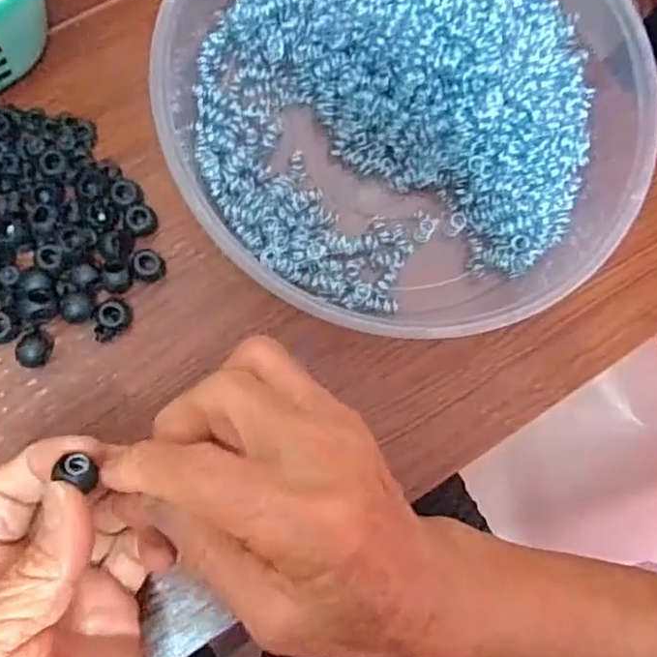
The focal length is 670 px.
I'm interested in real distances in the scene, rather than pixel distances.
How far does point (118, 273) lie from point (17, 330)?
52mm

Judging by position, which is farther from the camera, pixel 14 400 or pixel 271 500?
pixel 14 400

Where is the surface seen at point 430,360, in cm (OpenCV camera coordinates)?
(4.8, 1.5, 32.4)

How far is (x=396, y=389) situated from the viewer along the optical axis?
0.32m

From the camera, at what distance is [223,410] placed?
0.21 meters

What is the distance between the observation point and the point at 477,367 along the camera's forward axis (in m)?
0.33

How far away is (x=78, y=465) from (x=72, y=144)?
0.16m

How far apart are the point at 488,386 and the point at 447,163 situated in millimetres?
109

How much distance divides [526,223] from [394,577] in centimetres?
18.8

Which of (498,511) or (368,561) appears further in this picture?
(498,511)

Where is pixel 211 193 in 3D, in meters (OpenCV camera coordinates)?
(-0.055, -0.063, 0.306)

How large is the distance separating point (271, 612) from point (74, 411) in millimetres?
146

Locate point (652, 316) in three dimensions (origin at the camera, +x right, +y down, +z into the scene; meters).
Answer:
(0.161, -0.006, 0.345)

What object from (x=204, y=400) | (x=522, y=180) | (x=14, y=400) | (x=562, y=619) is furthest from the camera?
(x=522, y=180)

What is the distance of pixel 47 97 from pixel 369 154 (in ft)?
0.52

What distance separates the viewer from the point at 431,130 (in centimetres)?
32.2

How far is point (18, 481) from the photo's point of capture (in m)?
0.23

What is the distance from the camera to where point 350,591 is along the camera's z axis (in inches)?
7.67

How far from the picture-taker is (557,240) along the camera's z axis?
32.8cm

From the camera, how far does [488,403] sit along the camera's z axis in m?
0.33

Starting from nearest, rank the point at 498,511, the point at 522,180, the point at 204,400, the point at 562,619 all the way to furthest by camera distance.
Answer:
the point at 204,400 < the point at 562,619 < the point at 522,180 < the point at 498,511

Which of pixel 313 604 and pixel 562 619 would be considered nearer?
pixel 313 604

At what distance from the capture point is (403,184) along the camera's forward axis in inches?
12.99
